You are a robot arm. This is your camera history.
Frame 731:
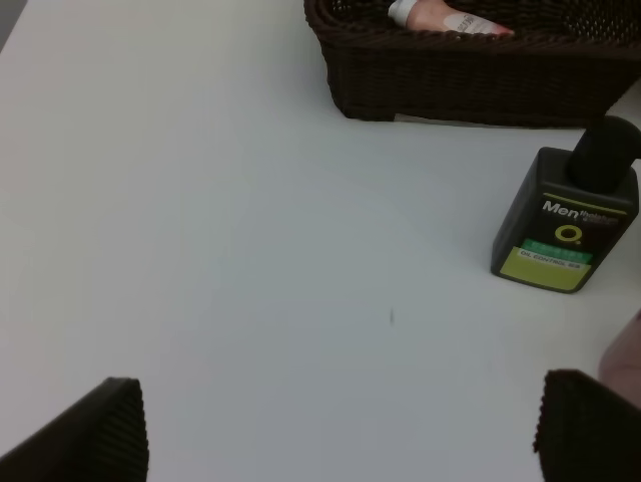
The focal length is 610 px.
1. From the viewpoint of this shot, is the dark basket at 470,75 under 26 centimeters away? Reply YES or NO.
NO
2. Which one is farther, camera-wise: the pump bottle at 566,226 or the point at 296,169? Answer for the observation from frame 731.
point at 296,169
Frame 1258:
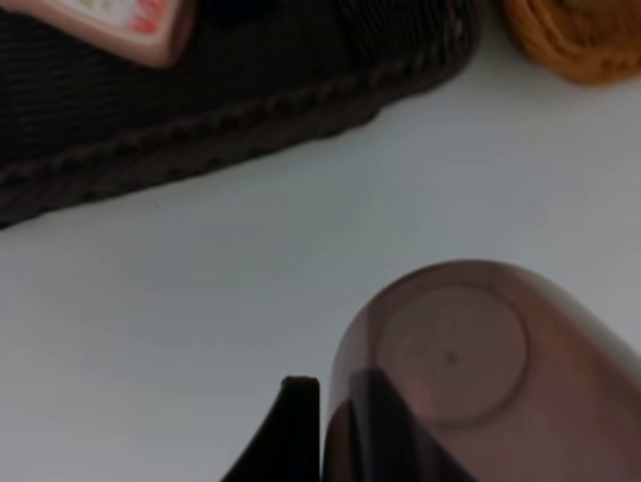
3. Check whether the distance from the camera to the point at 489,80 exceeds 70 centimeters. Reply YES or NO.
NO
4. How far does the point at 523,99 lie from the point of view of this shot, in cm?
34.1
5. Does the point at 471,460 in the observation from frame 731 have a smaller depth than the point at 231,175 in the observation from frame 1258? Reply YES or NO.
NO
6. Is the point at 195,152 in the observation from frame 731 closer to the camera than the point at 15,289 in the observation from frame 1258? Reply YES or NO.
NO
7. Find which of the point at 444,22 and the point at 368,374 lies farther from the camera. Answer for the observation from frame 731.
point at 444,22
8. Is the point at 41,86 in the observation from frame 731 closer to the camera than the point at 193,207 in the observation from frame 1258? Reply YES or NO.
NO
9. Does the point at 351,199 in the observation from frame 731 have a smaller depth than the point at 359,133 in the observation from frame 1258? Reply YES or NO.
NO
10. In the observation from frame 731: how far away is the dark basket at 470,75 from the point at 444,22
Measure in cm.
9.4
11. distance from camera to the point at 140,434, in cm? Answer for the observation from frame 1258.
30.3
